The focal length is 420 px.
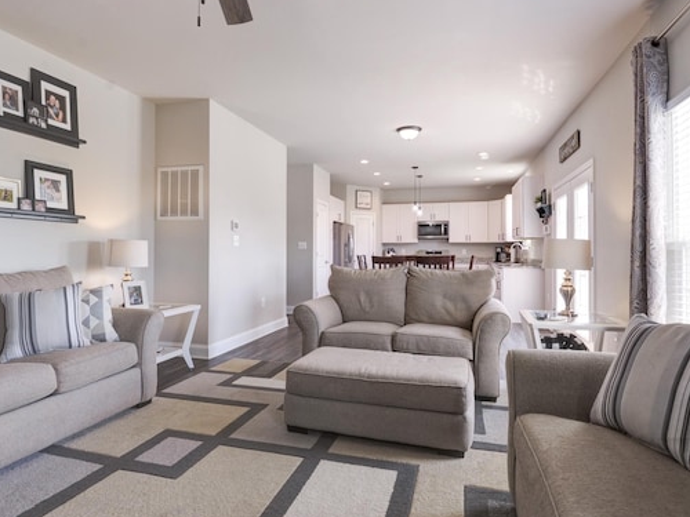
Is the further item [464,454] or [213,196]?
[213,196]

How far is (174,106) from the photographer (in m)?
4.30

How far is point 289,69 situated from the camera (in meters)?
3.49

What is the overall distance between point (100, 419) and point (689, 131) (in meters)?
3.79

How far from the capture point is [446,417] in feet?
6.98

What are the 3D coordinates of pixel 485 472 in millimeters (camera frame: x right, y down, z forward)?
(672, 1029, 2016)

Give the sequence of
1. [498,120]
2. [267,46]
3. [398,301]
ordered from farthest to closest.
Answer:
1. [498,120]
2. [398,301]
3. [267,46]

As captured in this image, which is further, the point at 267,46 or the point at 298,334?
the point at 298,334

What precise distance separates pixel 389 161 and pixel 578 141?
10.5 ft

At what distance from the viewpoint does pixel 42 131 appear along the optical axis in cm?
316

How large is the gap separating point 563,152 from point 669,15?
235cm

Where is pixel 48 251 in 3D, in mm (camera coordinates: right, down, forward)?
(-2346, -54, 3268)

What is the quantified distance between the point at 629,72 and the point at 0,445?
4470 mm

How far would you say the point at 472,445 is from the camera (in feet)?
7.56

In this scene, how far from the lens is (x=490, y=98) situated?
410 centimetres

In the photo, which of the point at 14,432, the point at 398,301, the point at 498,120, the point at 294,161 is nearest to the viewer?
the point at 14,432

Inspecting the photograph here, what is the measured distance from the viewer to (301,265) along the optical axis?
7103mm

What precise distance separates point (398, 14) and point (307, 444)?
106 inches

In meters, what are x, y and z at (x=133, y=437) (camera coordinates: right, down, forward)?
(-1.21, 1.02, 2.36)

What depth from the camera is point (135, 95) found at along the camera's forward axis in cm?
410

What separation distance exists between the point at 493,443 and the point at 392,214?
25.0ft

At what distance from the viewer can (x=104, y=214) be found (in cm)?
377

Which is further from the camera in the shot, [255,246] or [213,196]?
[255,246]
